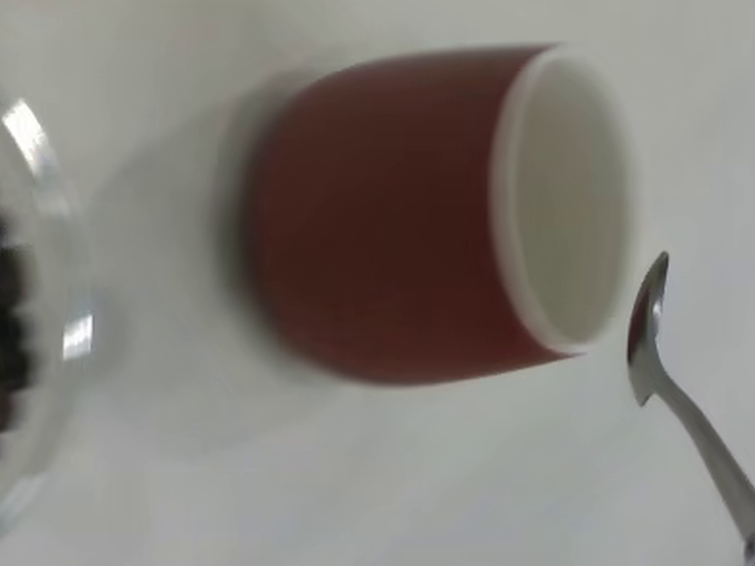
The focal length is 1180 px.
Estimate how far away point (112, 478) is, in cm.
30.1
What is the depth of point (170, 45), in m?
0.318
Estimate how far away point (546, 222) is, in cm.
32.0
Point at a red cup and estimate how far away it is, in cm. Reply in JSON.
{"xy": [438, 210], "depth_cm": 29.2}
